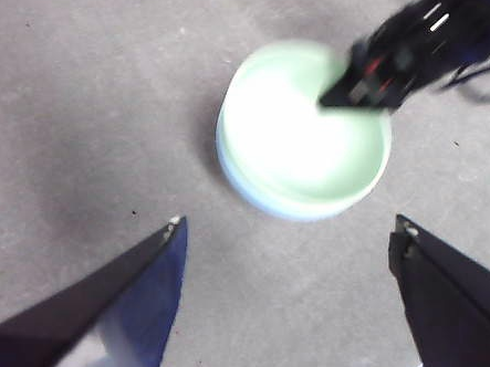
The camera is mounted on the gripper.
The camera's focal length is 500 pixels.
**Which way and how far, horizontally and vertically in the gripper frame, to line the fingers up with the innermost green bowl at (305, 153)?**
Go 1.2 centimeters to the right and 8.8 centimeters down.

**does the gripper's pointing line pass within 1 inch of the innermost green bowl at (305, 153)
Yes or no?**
no

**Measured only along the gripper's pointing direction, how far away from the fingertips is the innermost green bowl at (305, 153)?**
About 27.2 centimeters, forward only.

